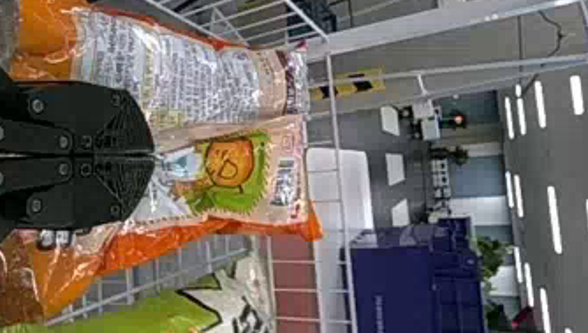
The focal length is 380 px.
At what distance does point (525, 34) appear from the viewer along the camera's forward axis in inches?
66.01

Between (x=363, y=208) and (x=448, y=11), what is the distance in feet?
3.223

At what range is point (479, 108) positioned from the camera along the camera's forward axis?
8.464m

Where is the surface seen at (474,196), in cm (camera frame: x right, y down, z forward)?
(406.3, 67.2, 875.2)

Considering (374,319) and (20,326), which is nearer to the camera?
(20,326)

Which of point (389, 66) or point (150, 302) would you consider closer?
point (150, 302)

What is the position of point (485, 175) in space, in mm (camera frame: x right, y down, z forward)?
(4222, 191, 8582)

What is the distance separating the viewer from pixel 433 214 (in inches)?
363.49

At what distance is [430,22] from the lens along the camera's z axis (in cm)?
30.5

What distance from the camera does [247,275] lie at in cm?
32.7

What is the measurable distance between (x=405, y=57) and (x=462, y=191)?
25.168 feet

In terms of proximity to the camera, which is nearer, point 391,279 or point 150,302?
point 150,302

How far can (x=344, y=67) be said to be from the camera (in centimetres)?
210.6

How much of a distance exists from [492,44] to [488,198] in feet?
25.524

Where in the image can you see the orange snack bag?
(206, 96)

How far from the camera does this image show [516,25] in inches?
66.94

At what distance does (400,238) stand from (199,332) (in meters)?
0.864

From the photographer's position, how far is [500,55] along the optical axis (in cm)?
174.4
